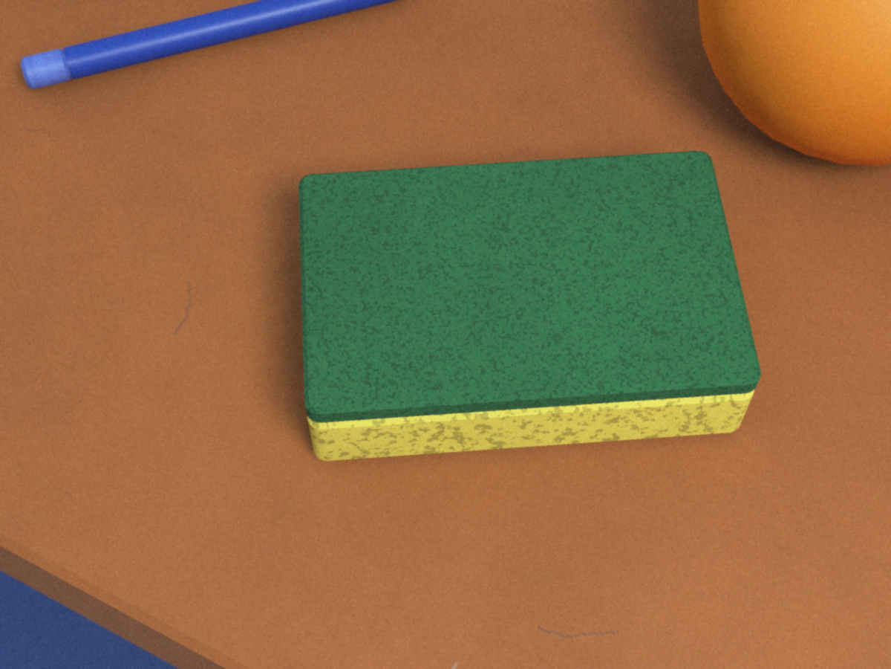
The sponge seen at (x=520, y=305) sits 11.4 inches from the camera.
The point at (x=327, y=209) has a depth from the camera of 11.9 inches.
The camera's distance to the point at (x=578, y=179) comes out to 12.1 inches.
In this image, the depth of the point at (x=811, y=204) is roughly 13.2 inches.
